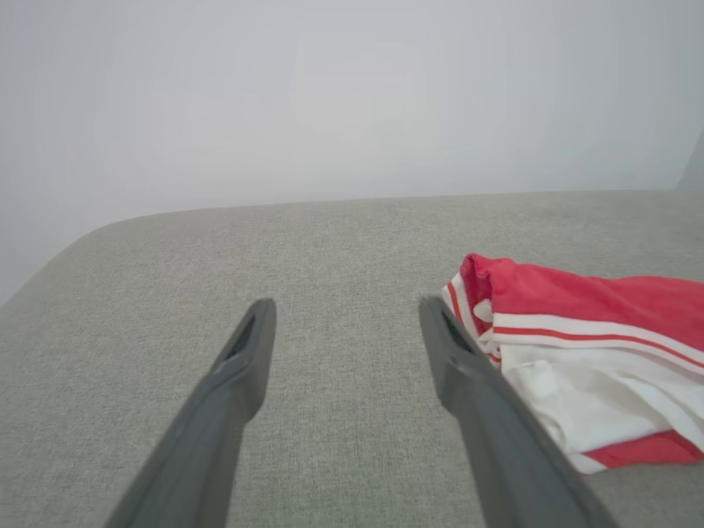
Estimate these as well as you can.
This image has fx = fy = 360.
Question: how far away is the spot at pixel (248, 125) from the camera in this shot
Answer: The range from the camera to the spot at pixel (248, 125) is 0.596 meters.

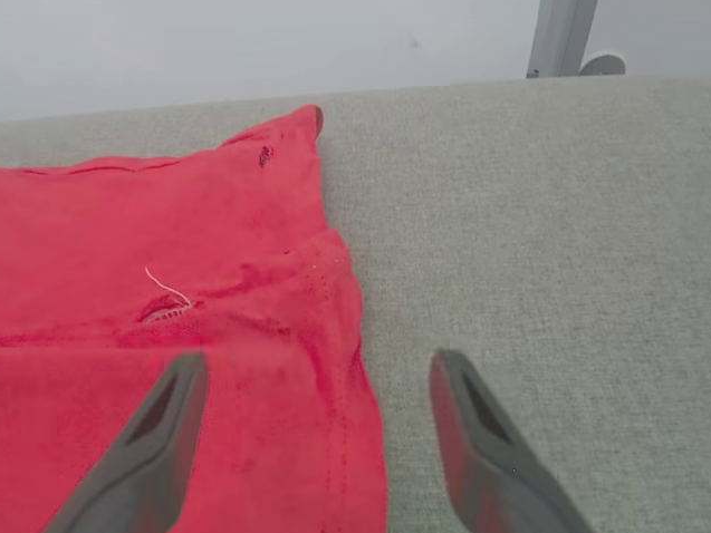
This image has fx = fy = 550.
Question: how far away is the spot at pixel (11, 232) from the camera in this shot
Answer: The range from the camera to the spot at pixel (11, 232) is 0.246 meters.

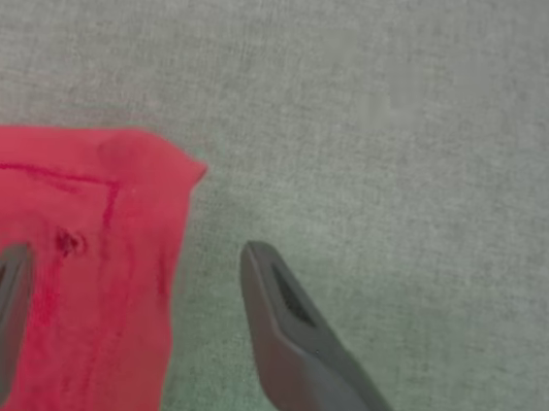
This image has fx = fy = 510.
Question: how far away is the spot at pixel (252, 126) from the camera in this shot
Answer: The range from the camera to the spot at pixel (252, 126) is 0.164 meters.

